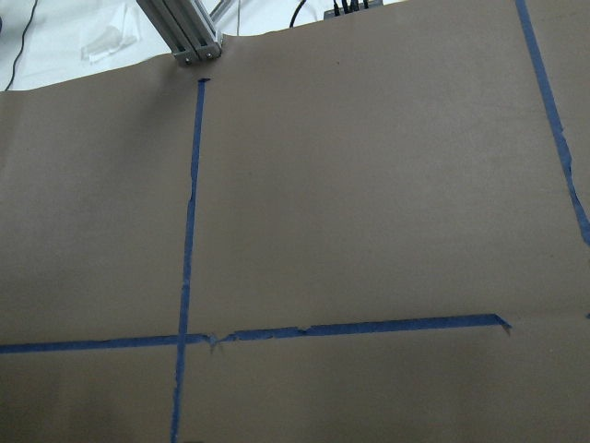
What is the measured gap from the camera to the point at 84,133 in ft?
1.97

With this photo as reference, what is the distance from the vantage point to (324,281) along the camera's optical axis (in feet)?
1.41

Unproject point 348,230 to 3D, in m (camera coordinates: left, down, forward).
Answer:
(-0.055, 0.011, 0.442)

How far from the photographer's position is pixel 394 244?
0.42 m

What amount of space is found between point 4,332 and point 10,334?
0.036 feet

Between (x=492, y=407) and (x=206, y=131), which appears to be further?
(x=206, y=131)

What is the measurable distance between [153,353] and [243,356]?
0.335 feet

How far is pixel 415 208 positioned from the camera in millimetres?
432

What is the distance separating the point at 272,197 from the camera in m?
0.48

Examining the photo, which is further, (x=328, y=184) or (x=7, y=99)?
(x=7, y=99)

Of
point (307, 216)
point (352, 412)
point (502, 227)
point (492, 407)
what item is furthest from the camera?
point (307, 216)

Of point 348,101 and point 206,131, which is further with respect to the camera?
point 206,131

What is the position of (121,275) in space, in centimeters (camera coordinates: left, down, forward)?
(20.3, 6.4, 49.6)

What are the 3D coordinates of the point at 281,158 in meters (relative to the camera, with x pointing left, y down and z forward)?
(0.017, -0.072, 0.497)

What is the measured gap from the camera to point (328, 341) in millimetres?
406

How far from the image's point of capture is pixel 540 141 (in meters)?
0.42

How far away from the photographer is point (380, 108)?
48.6 centimetres

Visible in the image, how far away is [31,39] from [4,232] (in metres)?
0.54

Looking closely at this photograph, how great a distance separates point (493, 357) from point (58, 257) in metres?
0.50

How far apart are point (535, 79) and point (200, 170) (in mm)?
386

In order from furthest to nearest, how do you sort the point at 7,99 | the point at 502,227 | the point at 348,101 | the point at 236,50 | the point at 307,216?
the point at 7,99 → the point at 236,50 → the point at 348,101 → the point at 307,216 → the point at 502,227

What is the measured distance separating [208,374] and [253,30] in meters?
0.56

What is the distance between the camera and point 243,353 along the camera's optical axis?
0.42 meters
